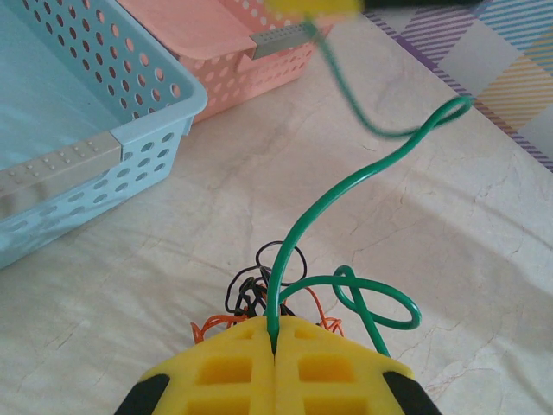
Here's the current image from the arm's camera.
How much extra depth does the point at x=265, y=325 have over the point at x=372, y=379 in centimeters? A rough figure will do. approximately 2 centimeters
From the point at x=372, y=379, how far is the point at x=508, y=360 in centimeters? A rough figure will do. approximately 30 centimeters
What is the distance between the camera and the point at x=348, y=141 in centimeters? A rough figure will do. approximately 36 centimeters
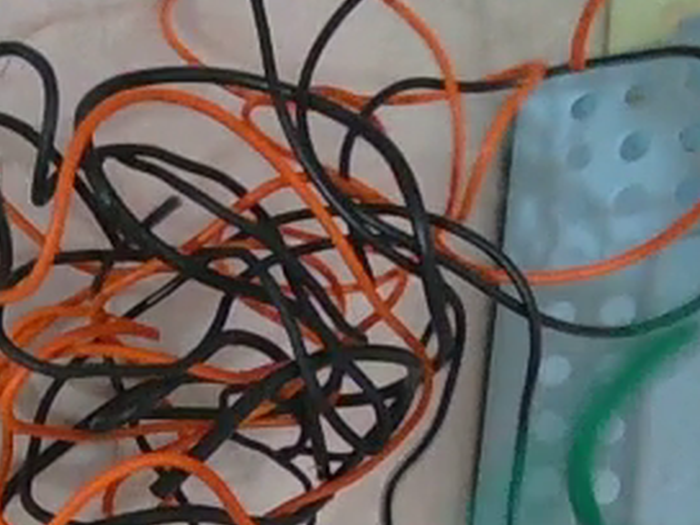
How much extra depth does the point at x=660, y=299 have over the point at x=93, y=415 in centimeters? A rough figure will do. approximately 9 centimeters
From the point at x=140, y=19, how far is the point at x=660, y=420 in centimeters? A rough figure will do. approximately 15 centimeters
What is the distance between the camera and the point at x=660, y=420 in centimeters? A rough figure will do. approximately 24 centimeters
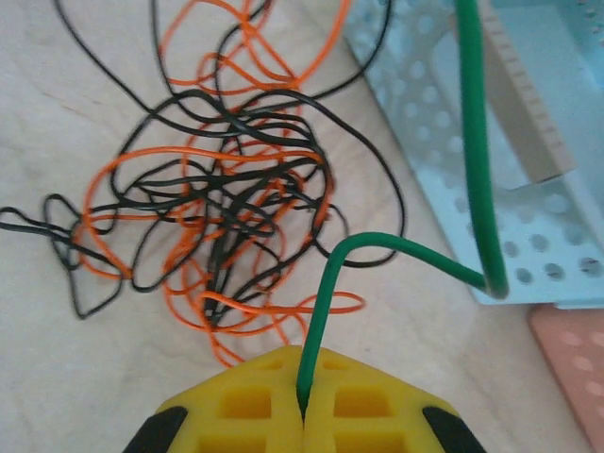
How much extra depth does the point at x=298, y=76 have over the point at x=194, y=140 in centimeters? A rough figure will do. approximately 4 centimeters
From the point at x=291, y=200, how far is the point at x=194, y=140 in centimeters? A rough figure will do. approximately 5 centimeters
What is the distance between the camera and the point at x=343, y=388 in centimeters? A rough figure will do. approximately 7 centimeters
